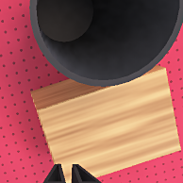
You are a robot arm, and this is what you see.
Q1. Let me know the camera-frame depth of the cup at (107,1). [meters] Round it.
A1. 0.23 meters from the camera.

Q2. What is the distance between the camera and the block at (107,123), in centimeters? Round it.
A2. Estimated at 22 centimeters.

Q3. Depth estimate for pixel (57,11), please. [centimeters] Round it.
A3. Approximately 25 centimeters.

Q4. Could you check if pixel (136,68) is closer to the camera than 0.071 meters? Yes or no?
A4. no

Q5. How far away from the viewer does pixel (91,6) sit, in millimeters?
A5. Pixel (91,6) sits about 255 millimeters away.

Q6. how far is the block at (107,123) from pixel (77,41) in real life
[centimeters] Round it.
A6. About 7 centimeters apart.

